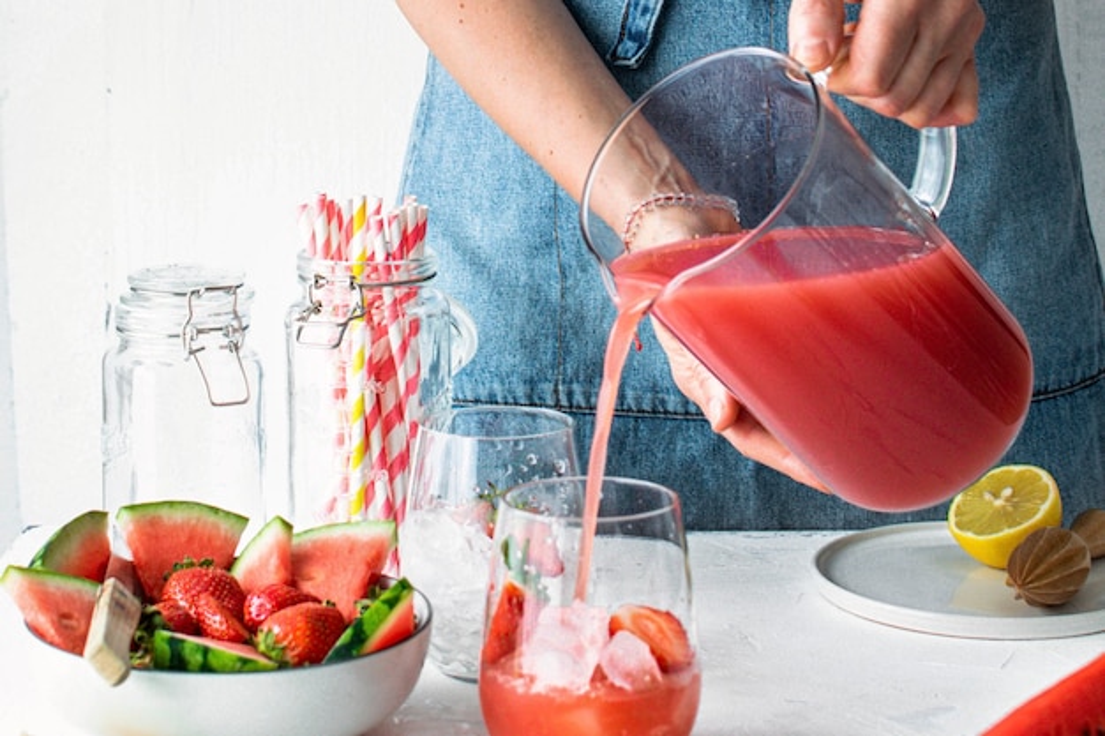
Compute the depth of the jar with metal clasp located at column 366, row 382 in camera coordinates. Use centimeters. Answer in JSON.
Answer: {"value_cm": 129.5}
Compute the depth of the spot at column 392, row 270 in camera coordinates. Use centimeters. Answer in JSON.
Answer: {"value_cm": 130.0}
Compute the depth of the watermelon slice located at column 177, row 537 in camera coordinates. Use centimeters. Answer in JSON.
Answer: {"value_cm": 120.1}
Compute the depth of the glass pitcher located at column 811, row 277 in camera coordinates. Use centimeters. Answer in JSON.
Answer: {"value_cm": 107.3}
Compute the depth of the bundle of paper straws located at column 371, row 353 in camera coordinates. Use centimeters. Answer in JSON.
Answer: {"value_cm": 129.7}
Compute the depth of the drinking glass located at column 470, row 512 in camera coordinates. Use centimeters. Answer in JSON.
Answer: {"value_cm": 118.5}
